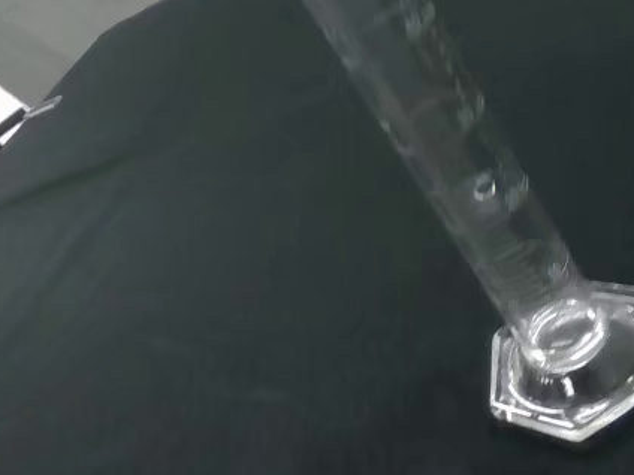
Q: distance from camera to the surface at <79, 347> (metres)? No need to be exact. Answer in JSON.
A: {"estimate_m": 0.49}
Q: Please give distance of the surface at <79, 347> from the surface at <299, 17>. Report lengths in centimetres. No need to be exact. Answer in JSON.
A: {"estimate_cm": 33}
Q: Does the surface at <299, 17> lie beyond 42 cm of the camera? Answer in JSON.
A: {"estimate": true}
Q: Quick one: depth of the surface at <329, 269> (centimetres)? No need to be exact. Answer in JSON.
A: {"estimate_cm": 41}
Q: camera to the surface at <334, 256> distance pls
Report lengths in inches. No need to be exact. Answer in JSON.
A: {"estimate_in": 16}
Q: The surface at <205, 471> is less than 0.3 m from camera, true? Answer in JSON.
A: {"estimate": false}
